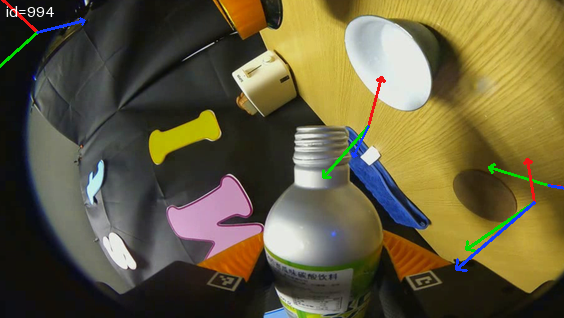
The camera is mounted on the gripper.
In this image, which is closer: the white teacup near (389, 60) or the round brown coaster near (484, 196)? The white teacup.
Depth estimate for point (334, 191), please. About 90mm.
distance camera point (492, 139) About 98mm.
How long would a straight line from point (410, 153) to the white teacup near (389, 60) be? About 218mm.
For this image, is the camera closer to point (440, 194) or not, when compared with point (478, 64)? No.
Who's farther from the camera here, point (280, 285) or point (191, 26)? Point (191, 26).
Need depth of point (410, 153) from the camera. About 276mm.
